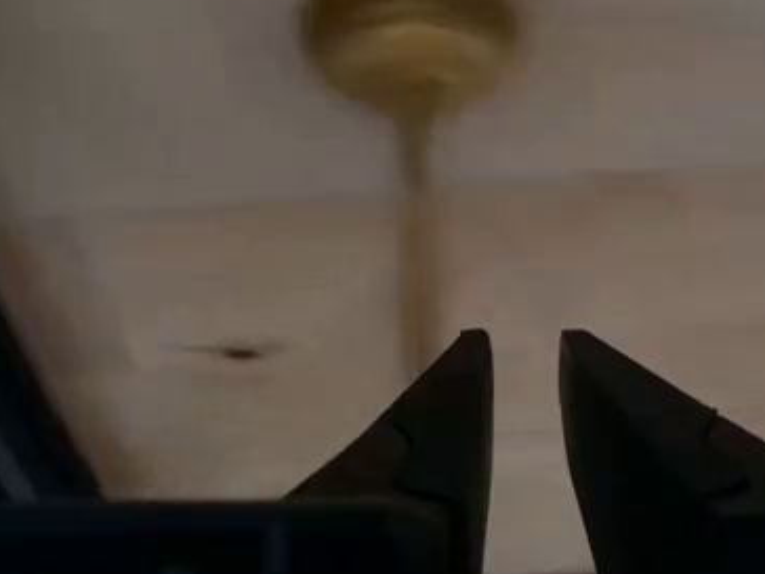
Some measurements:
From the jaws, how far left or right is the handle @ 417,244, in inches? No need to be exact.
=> Maybe 1in to the left.
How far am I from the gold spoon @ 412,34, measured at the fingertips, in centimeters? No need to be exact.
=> 7cm away.
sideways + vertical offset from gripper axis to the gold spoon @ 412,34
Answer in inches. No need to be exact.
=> You'd move 1in to the left and 2in up.
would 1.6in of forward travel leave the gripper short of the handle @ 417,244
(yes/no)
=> yes
